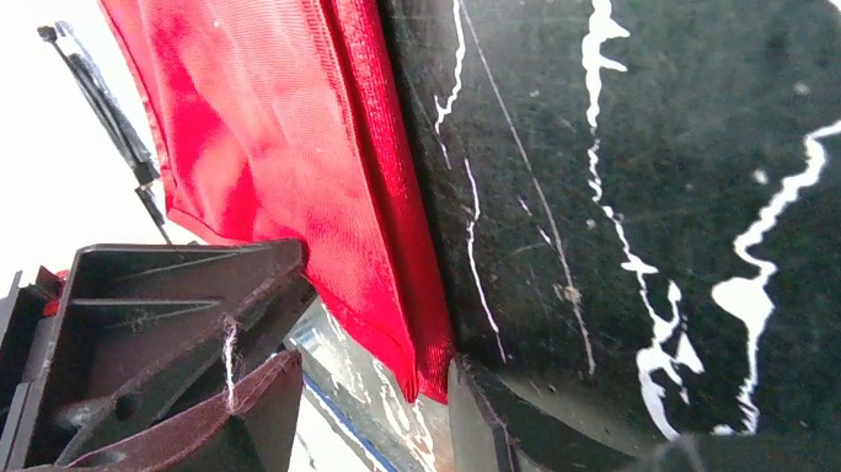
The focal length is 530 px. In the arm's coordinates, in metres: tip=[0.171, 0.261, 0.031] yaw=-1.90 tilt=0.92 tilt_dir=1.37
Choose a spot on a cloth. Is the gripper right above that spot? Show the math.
Cloth: pixel (262, 73)
Where the gripper would land: (401, 342)
Gap right in the image ≈ -0.064 m
Gap up in the image ≈ 0.051 m
Image right, in the arm's axes = (cos(yaw), sin(yaw)) = (cos(-1.90), sin(-1.90)) = (-0.323, -0.946)
Image up, in the arm's axes = (-sin(yaw), cos(yaw)) = (0.946, -0.323)
Move = gap right · image right + gap up · image up = -0.064 · (-0.323, -0.946) + 0.051 · (0.946, -0.323) = (0.069, 0.044) m
Target = tip + move = (0.171, 0.261) + (0.069, 0.044) = (0.240, 0.305) m
Distance to move = √(0.069² + 0.044²) = 0.082 m
Lined up (within 0.02 m)? 0.082 ≥ 0.02, so no
